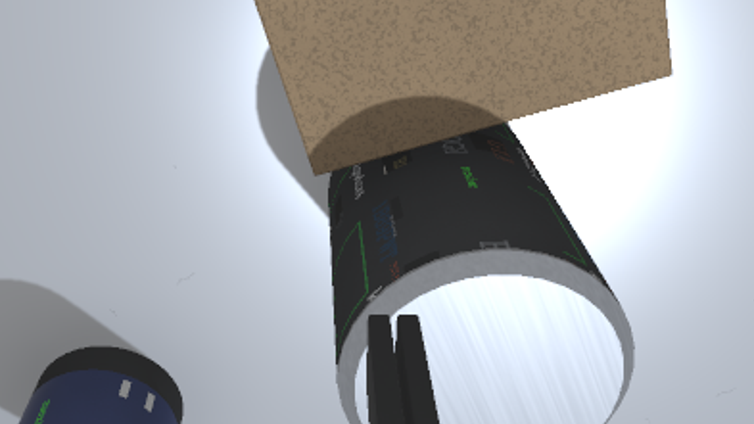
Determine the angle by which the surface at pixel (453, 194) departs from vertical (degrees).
0

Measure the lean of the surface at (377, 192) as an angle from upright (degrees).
0

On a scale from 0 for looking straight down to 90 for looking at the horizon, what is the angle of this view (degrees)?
29

